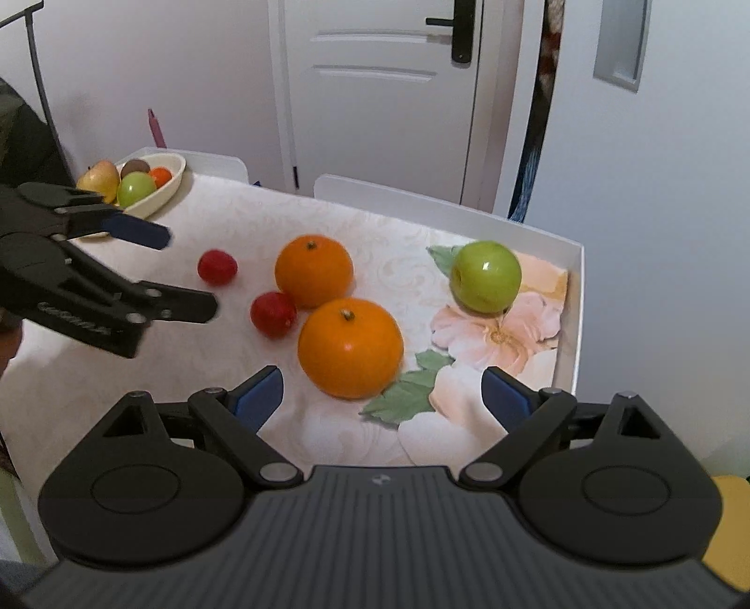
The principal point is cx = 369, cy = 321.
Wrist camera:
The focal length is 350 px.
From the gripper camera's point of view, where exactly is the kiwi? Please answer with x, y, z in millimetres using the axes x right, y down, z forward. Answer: (-364, -188, 410)
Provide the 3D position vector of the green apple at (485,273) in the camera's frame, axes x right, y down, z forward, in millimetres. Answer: (74, -10, 232)
